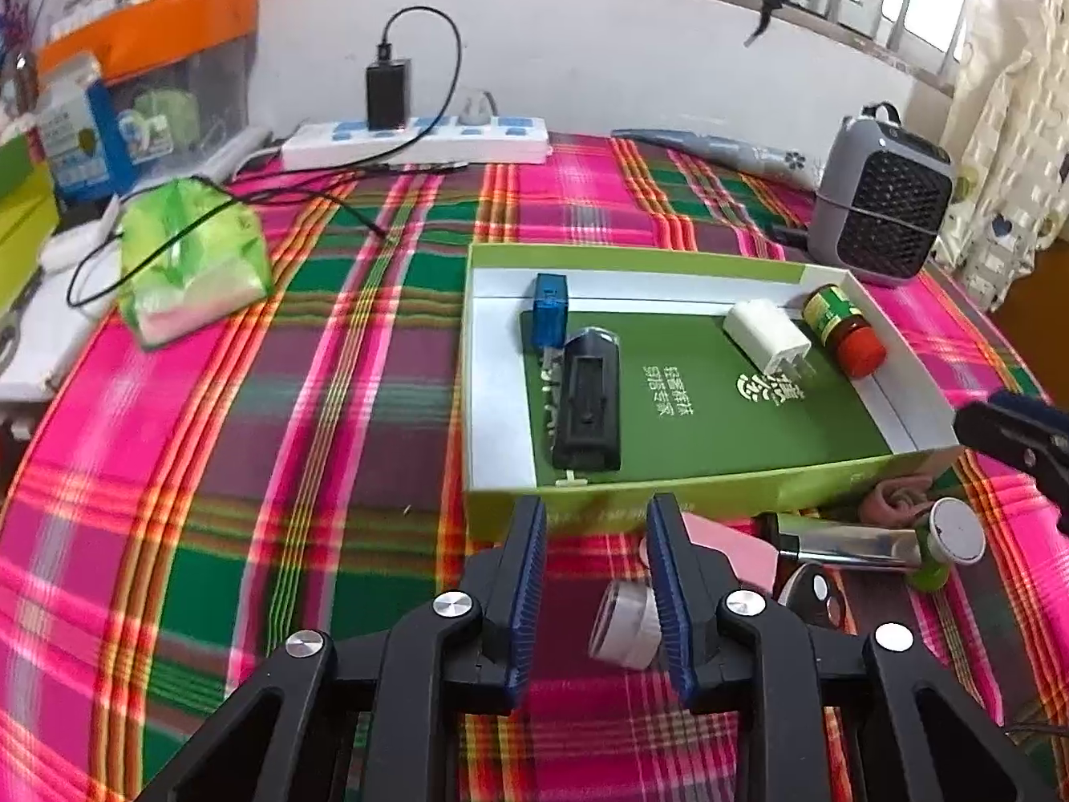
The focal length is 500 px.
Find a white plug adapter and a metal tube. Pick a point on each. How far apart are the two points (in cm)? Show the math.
White plug adapter: pixel (767, 334), depth ≈ 24.8 cm
Metal tube: pixel (843, 545), depth ≈ 17.5 cm
Gap in the image plane ≈ 9.2 cm
Depth gap = 24.8 - 17.5 = 7.3 cm
Straight-line distance = sqrt(gap in the image plane^2 + depth gap^2) = sqrt(9.2^2 + 7.3^2) = 11.7 cm
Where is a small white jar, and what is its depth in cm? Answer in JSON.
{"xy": [625, 625], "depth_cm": 13.2}
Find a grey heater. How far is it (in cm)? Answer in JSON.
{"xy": [882, 212], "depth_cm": 30.9}
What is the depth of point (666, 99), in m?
0.598
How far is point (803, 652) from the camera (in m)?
0.064
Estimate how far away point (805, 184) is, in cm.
47.4
